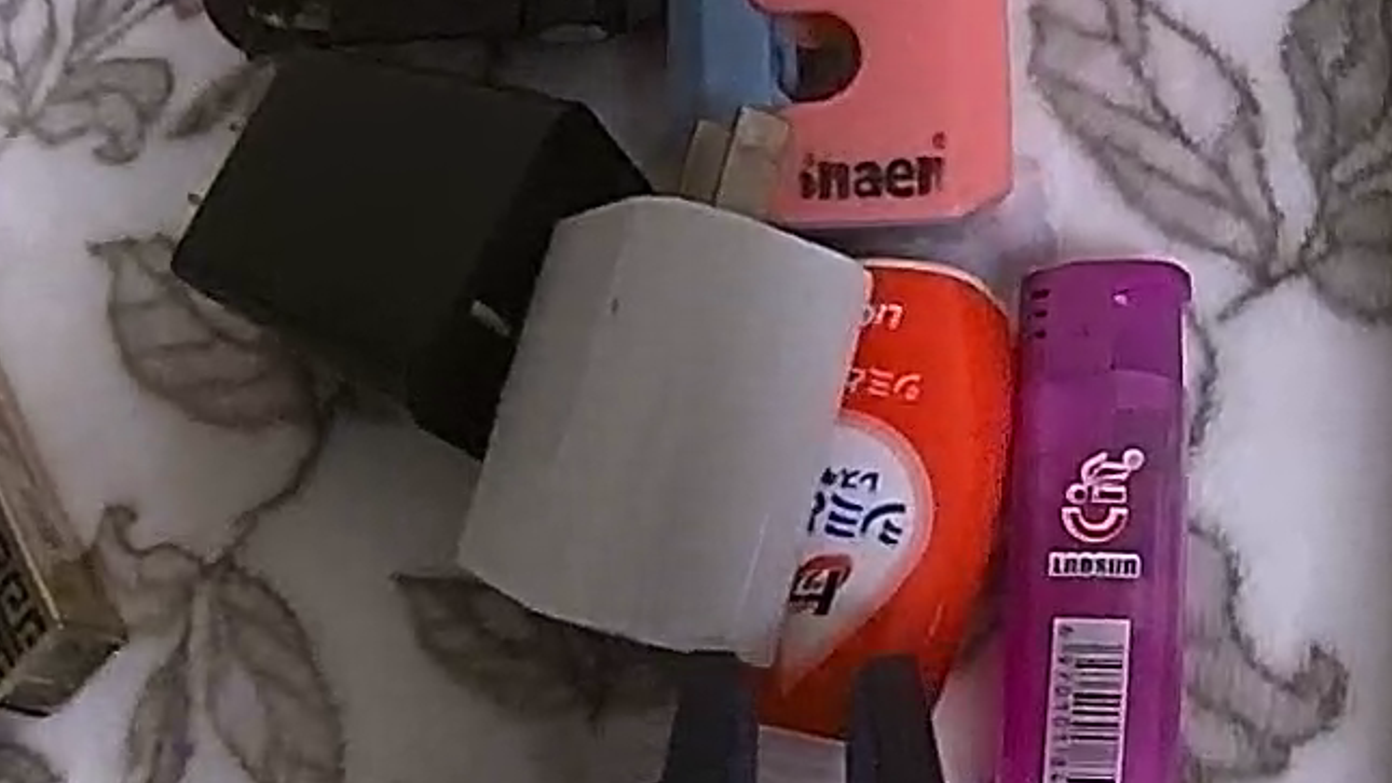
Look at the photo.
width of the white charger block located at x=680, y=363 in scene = 0.03m.
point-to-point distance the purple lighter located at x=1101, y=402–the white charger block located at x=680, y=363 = 0.05m.
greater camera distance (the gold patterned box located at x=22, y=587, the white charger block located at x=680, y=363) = The gold patterned box.
